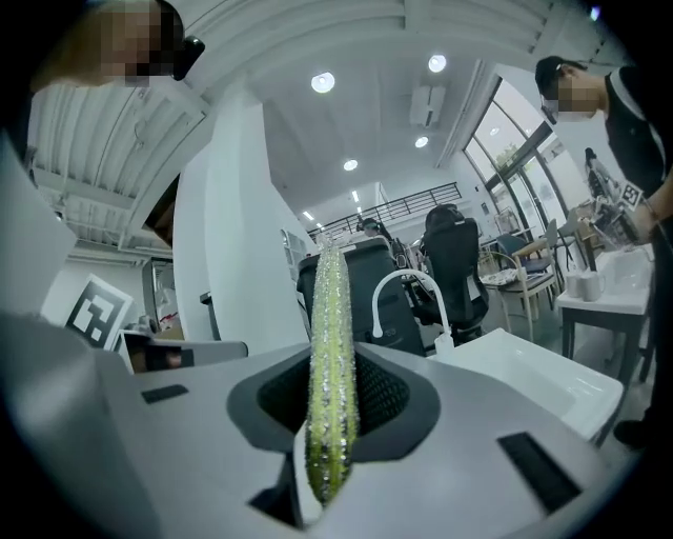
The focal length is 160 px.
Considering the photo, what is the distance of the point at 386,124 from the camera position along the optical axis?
372.4 centimetres

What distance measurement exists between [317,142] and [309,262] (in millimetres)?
5008

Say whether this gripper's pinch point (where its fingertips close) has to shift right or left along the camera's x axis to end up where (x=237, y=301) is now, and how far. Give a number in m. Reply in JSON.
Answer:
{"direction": "left", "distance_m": 0.309}

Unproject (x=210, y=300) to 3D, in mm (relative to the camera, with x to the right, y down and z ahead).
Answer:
(-853, 239, 888)

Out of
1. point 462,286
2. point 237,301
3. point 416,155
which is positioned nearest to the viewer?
point 237,301

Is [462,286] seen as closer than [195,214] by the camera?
Yes

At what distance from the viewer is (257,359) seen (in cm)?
7.1

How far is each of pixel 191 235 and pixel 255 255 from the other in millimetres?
1138

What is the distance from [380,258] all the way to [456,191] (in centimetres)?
683.3

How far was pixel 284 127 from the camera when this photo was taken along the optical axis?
338.6 cm

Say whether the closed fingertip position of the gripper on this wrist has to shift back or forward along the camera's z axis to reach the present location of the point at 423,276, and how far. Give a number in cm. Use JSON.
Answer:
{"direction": "forward", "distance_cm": 32.6}

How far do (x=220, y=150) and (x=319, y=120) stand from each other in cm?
437.4

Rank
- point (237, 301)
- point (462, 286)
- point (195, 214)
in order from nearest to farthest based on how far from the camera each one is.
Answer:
point (237, 301), point (462, 286), point (195, 214)

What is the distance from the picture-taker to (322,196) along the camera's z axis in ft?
20.728

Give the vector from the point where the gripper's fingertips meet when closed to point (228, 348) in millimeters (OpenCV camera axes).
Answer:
(-127, 50, 52)

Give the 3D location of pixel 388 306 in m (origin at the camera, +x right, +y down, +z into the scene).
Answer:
(0.262, 0.214, 0.773)

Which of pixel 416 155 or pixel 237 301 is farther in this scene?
pixel 416 155

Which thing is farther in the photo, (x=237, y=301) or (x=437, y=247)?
(x=437, y=247)

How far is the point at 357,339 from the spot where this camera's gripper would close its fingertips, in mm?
724

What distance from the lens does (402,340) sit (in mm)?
744

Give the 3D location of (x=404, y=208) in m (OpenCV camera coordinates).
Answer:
(2.647, -2.218, 5.786)

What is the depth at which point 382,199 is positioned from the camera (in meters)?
6.049

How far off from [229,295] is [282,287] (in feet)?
0.639

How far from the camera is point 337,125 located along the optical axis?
11.842 ft

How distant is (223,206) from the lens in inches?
19.45

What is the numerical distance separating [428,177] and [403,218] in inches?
79.46

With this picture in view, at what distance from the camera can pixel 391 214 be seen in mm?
5967
